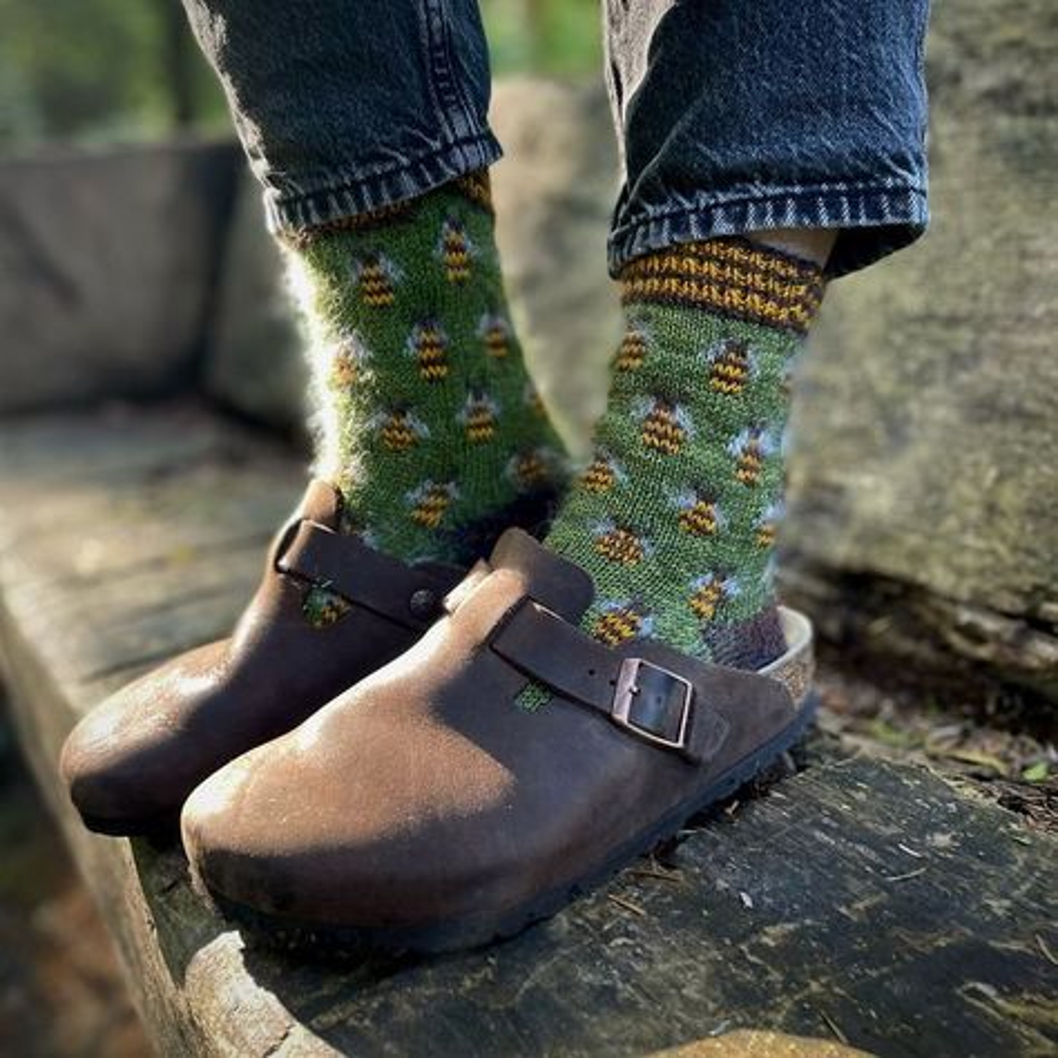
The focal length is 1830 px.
Say how far the green knitted sock near 693,454 is from the denim cuff near 786,208.
Answer:
0.096 meters
The brown leather clog near 487,771 — how wide is it in reality?
Answer:
0.105 meters
Please work out how wide the metal buckle near 637,688 is.
Answer:
0.027 meters
In this picture, how far from the camera is the metal buckle near 637,688?
Answer:
0.643 meters
